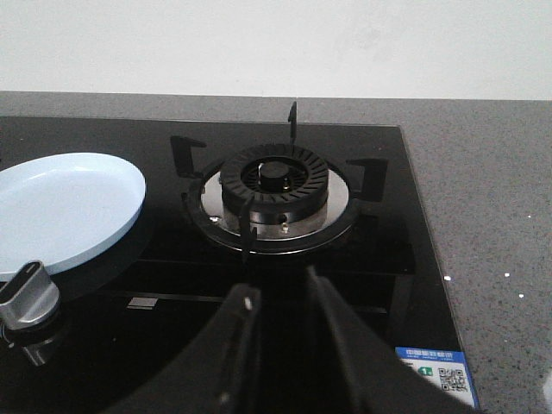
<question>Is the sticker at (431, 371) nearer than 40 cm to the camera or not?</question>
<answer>Yes.</answer>
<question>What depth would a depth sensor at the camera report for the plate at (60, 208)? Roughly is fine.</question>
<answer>The depth is 43 cm.</answer>
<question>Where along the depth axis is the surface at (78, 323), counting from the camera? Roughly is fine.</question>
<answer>The surface at (78, 323) sits about 32 cm away.</answer>
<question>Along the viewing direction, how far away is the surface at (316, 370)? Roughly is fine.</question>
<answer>10 cm.</answer>
